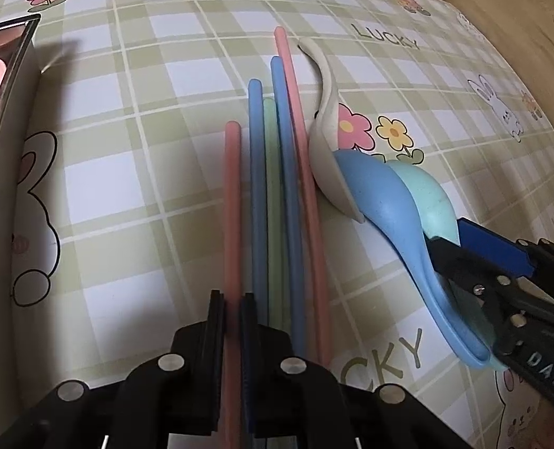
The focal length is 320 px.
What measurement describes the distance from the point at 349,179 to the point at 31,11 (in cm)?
27.9

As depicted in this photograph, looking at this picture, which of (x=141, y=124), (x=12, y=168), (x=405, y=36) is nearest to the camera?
(x=12, y=168)

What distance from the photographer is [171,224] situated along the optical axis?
13.6cm

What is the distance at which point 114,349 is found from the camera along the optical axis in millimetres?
109

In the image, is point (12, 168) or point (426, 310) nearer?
point (12, 168)

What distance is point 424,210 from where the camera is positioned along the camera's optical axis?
16.7cm

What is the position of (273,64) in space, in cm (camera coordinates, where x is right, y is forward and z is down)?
(0.0, 19.6, -10.5)

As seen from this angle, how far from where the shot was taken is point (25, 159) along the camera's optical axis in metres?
0.124

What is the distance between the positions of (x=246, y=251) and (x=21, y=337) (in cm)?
10.6

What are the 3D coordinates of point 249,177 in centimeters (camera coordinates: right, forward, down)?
(-1.3, 15.7, -2.3)

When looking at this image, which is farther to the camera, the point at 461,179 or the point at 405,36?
the point at 405,36

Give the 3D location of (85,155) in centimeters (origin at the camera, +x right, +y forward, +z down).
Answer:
(-9.2, 13.5, -3.4)

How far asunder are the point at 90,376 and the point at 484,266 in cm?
18.4

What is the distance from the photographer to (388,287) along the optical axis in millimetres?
158

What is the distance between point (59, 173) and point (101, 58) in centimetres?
8.8

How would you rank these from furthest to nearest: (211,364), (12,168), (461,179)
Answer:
(461,179) → (12,168) → (211,364)

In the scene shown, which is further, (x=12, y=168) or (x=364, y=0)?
(x=364, y=0)

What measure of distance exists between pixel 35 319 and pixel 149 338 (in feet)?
0.163

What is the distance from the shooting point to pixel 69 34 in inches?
6.45

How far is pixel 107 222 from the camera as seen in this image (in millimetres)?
127

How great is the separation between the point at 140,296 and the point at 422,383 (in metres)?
0.144

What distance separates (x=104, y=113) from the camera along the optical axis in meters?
0.148

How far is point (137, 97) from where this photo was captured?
0.517ft
